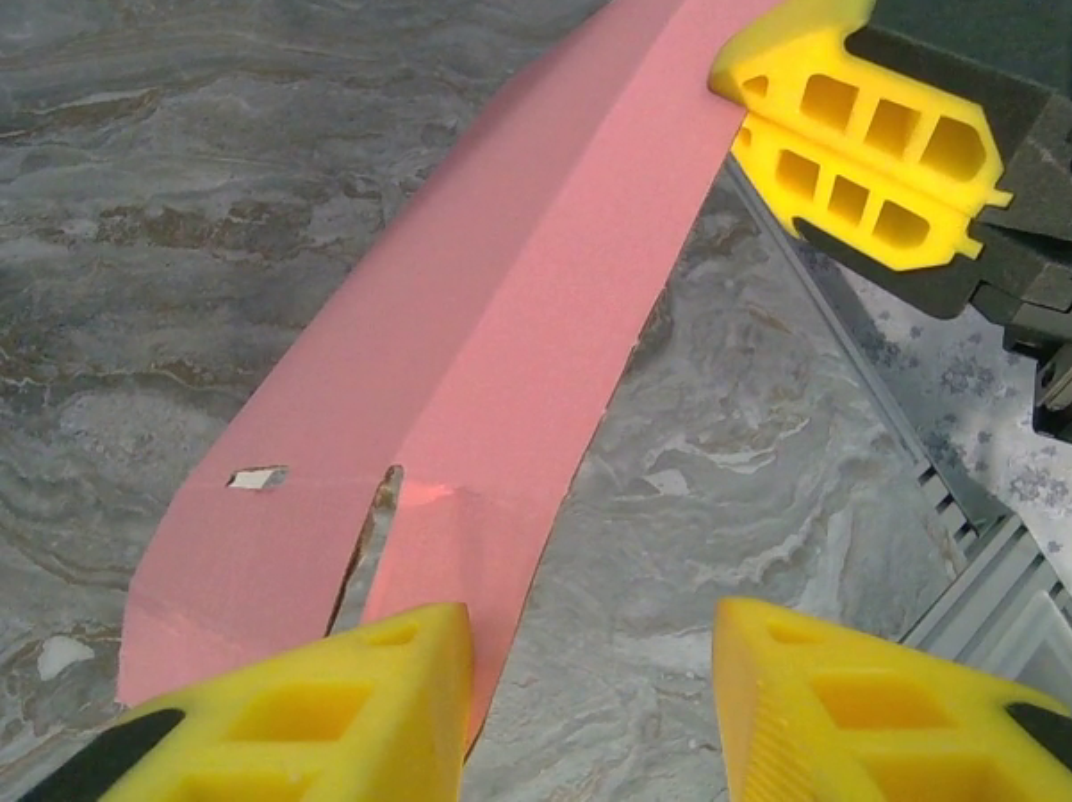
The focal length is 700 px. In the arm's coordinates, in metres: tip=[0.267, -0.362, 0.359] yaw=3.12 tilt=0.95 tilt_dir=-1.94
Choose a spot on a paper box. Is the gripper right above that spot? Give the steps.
Paper box: at (518, 321)
Going straight down, the gripper lands at: (322, 679)
Offset right in the picture ≈ -0.009 m, ignoring height (the point only appears right of the landing spot because of the viewpoint)
Offset up in the picture ≈ 0.050 m
Picture right, in the arm's axes = (cos(yaw), sin(yaw)) = (cos(3.12), sin(3.12)) = (-1.000, 0.022)
Picture up, in the arm's axes = (-sin(yaw), cos(yaw)) = (-0.022, -1.000)
Move = offset right * picture right + offset up * picture up = -0.009 * (-1.000, 0.022) + 0.050 * (-0.022, -1.000) = (0.008, -0.050) m
New position = tip + move = (0.267, -0.362) + (0.008, -0.050) = (0.275, -0.412) m
Length of the move = sqrt(0.008^2 + (-0.050)^2) = 0.051 m
Lined up (within 0.02 m)? 0.051 >= 0.02, so no
